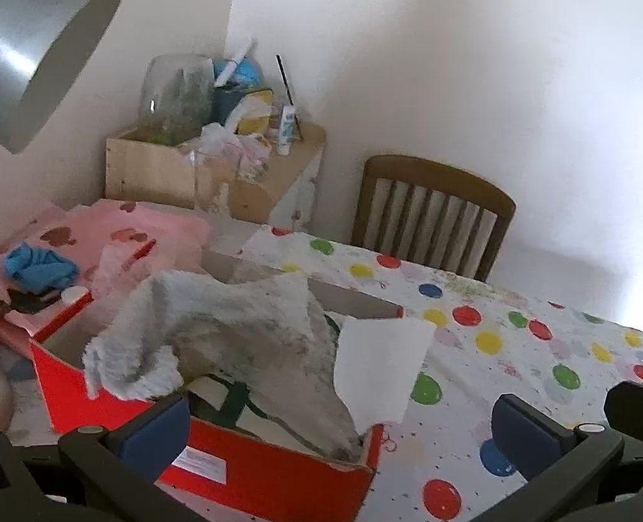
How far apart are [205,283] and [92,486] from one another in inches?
11.26

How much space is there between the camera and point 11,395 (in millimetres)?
373

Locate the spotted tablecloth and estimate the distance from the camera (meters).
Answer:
(535,370), 0.565 meters

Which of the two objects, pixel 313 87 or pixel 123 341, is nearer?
pixel 123 341

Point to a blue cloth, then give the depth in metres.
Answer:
[37, 266], 0.507 metres

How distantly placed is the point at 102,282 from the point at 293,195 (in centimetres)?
67.7

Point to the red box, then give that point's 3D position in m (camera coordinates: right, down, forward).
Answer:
(278, 471), at (-0.030, 0.139, 0.291)

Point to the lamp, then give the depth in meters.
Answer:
(0,50), 0.199 meters

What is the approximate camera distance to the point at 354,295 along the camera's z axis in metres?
0.460

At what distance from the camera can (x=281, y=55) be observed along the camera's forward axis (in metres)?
1.250

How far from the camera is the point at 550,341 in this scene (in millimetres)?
633

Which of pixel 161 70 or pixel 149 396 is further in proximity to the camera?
pixel 161 70

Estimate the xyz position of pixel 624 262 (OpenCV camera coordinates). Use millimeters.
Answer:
(985, -6, 1314)

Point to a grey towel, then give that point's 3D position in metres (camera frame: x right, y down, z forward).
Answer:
(233, 333), at (-0.065, 0.053, 0.344)

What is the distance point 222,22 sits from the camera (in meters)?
1.178

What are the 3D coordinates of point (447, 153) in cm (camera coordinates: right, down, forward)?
(35.7, -31.0, 129.7)

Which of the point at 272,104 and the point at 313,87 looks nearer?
the point at 272,104

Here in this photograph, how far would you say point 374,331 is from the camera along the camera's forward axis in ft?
1.335

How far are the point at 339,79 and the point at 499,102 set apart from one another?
45.3cm

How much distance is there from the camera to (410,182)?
1.301 metres

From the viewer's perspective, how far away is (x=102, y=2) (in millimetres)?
272

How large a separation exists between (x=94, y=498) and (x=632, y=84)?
58.33 inches
